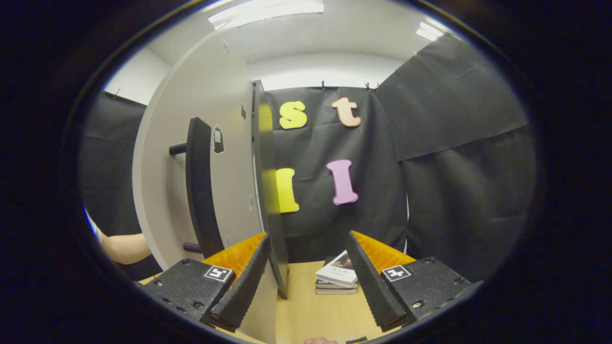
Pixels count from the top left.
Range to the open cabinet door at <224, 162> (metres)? That's 0.223 m.
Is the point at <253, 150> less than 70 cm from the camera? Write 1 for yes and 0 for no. 1
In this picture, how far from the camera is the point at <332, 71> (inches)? 37.2 in from the camera.
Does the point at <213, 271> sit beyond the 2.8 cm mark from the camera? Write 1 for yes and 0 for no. 1
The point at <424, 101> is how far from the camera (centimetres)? That's 51.7 cm.
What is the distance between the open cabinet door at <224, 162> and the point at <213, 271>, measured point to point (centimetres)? approx 20.1 cm
